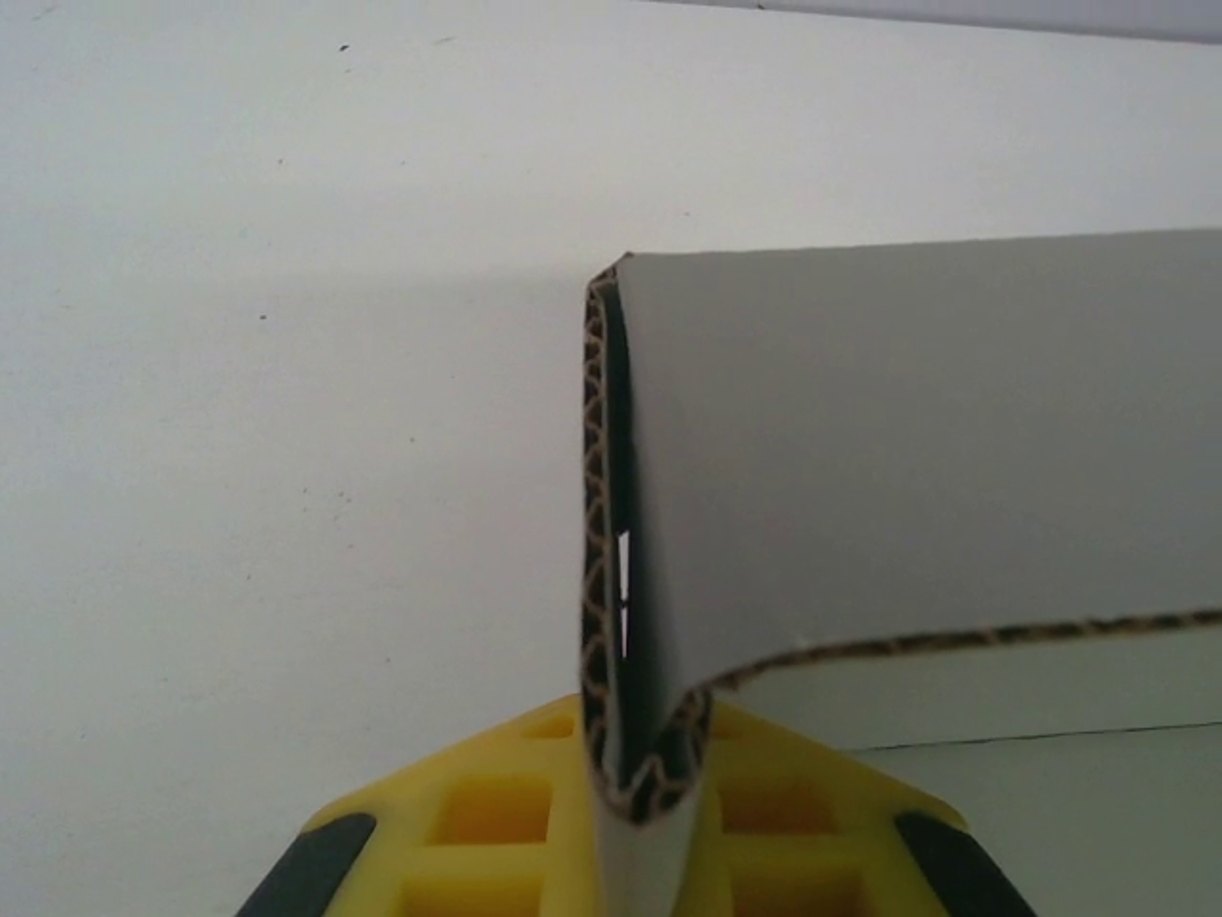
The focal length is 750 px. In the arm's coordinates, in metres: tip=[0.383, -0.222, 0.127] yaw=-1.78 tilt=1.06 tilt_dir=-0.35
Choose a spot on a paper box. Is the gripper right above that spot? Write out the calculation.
Paper box: at (871, 463)
Where the gripper would land: (620, 736)
Offset right in the picture ~ 0.023 m
Offset up in the picture ~ 0.026 m
Picture right, in the arm's axes = (cos(yaw), sin(yaw)) = (cos(-1.78), sin(-1.78)) = (-0.208, -0.978)
Picture up, in the arm's axes = (-sin(yaw), cos(yaw)) = (0.978, -0.208)
Move = offset right * picture right + offset up * picture up = 0.023 * (-0.208, -0.978) + 0.026 * (0.978, -0.208) = (0.021, -0.028) m
Goal = tip + move = (0.383, -0.222) + (0.021, -0.028) = (0.404, -0.250) m
Length of the move = sqrt(0.021**2 + (-0.028)**2) = 0.035 m
Lined up (within 0.02 m)? 0.035 >= 0.02, so no
